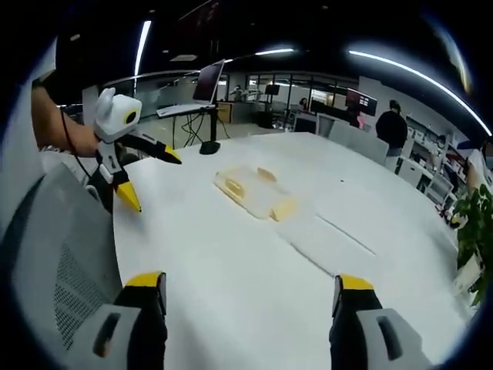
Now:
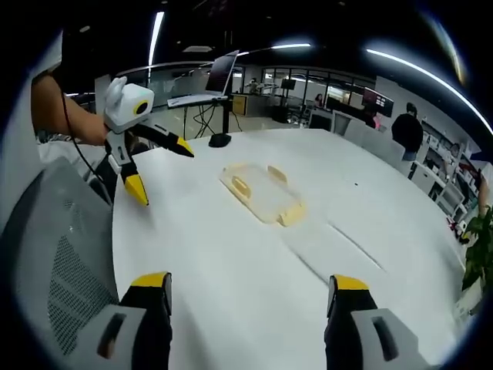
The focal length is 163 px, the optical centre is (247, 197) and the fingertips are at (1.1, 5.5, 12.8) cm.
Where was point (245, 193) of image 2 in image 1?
[239, 194]
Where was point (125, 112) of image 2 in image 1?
[116, 121]
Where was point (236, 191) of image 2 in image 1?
[230, 192]
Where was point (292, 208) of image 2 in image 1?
[283, 204]
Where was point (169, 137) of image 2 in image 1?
[157, 146]
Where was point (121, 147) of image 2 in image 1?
[112, 156]
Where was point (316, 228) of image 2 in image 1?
[307, 221]
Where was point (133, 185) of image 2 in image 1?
[126, 192]
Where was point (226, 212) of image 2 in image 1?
[222, 211]
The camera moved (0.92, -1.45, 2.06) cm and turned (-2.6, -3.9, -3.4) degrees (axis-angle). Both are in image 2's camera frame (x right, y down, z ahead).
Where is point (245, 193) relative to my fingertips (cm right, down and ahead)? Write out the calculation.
Match in image 1: (239, 194)
Lens distortion: small
With the camera's turn undone = (239, 194) rotated by (2.6, 3.9, 3.4) degrees = (251, 186)
Disparity in y = 186 - 193 = -7 px, too small to triangulate
Estimated depth ≈ 29.4 cm
Right of the camera = (x - centre x) * depth / focal length = (245 - 247) * 29.4 / 163 = -0.4 cm
Down from the camera = (y - centre y) * depth / focal length = (193 - 197) * 29.4 / 163 = -0.7 cm
From the fingertips = (right, down, depth) - fingertips = (-0.4, -0.7, 29.4) - (1.1, 5.5, 12.8) = (-1.5, -6.2, 16.6) cm
Is that point where the fingertips would close? no
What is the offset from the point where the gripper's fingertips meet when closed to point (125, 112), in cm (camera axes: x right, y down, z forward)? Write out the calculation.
Match in image 1: (116, 121)
Lens distortion: too large to triangulate
Estimated depth ≈ 16.2 cm
Right of the camera ≈ -17.7 cm
Down from the camera ≈ -12.4 cm
From the fingertips = (right, down, depth) - fingertips = (-17.7, -12.4, 16.2) - (1.1, 5.5, 12.8) = (-18.8, -17.9, 3.4) cm
Is that point where the fingertips would close? no
